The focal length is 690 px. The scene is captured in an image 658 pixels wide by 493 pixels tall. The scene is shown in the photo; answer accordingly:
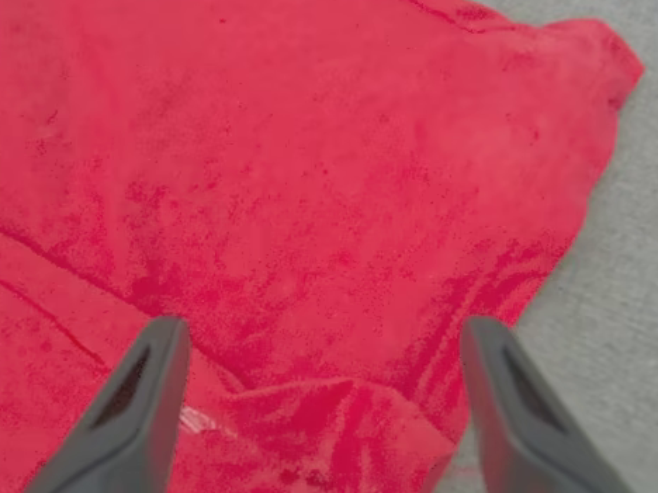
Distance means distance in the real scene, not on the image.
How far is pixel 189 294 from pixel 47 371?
44mm

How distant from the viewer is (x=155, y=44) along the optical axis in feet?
0.79

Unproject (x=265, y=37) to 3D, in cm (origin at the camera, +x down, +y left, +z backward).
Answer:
(-7.4, 2.3, -24.8)

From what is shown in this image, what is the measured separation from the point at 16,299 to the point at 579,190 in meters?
0.17

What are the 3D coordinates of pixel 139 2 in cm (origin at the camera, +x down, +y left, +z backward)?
(-8.8, 6.8, -25.2)

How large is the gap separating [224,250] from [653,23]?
19.0 centimetres

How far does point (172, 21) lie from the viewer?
0.815ft

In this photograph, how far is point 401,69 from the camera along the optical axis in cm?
24.3

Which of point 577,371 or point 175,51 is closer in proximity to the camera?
point 577,371

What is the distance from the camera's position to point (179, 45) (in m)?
0.24

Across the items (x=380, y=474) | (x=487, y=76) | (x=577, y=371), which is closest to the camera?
(x=380, y=474)

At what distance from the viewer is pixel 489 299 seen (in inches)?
7.84

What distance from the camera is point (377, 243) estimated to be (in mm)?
210

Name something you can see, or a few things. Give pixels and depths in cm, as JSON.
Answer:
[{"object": "hem", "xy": [317, 459], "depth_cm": 17.6}]

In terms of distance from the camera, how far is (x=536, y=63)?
0.23 metres

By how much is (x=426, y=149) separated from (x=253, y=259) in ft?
0.22

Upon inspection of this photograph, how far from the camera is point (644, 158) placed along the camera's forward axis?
23.9 cm

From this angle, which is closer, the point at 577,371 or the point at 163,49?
the point at 577,371
